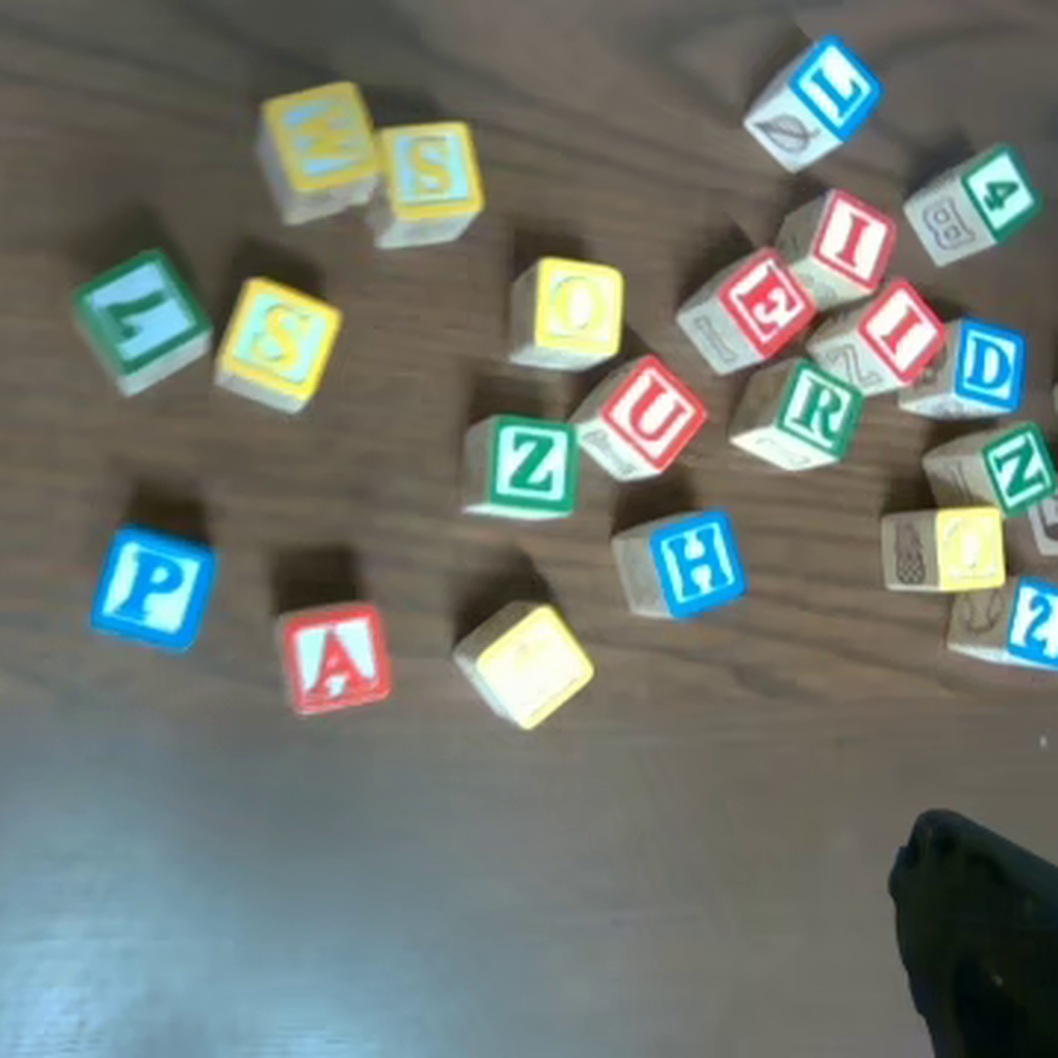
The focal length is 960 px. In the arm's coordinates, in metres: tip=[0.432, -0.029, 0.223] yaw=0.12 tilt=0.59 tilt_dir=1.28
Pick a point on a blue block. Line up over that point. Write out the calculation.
Blue block: pixel (163, 568)
Spot straight below the gripper: (240, 685)
Error right in the picture ~ -0.026 m
Error up in the picture ~ 0.036 m
Picture right, in the arm's axes = (cos(yaw), sin(yaw)) = (cos(0.12), sin(0.12)) = (0.993, 0.120)
Picture up, in the arm's axes = (-sin(yaw), cos(yaw)) = (-0.120, 0.993)
Move = error right * picture right + error up * picture up = -0.026 * (0.993, 0.120) + 0.036 * (-0.120, 0.993) = (-0.030, 0.033) m
New position = tip + move = (0.432, -0.029) + (-0.030, 0.033) = (0.402, 0.004) m
Distance to move = sqrt((-0.030)**2 + 0.033**2) = 0.045 m
Lined up before the move (within 0.02 m)? 0.045 >= 0.02, so no
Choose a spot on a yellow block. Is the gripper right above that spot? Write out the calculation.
Yellow block: pixel (971, 562)
Spot straight below the gripper: (240, 685)
Error right in the picture ~ 0.262 m
Error up in the picture ~ 0.045 m
Picture right, in the arm's axes = (cos(yaw), sin(yaw)) = (cos(0.12), sin(0.12)) = (0.993, 0.120)
Picture up, in the arm's axes = (-sin(yaw), cos(yaw)) = (-0.120, 0.993)
Move = error right * picture right + error up * picture up = 0.262 * (0.993, 0.120) + 0.045 * (-0.120, 0.993) = (0.255, 0.076) m
New position = tip + move = (0.432, -0.029) + (0.255, 0.076) = (0.687, 0.047) m
Distance to move = sqrt(0.255**2 + 0.076**2) = 0.266 m
Lined up (within 0.02 m)? 0.266 >= 0.02, so no
